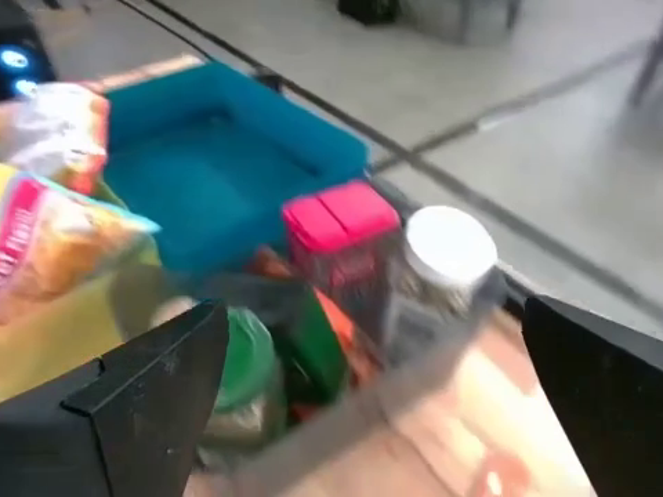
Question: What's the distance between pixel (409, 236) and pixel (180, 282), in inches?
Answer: 5.6 in

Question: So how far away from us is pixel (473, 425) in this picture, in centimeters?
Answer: 27.4 cm

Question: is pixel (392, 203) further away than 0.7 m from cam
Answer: no

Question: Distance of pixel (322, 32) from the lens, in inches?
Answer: 121.8 in

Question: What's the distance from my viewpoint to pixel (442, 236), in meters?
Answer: 0.238 m

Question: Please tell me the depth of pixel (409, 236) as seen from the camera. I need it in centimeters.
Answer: 23.8 cm

